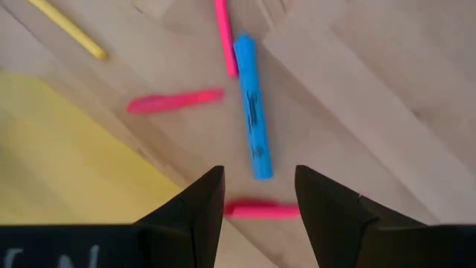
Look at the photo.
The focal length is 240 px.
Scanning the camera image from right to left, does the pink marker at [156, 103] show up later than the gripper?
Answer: yes
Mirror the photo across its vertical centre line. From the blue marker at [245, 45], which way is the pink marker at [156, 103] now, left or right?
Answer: right
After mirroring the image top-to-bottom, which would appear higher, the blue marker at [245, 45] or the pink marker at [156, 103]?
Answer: the pink marker
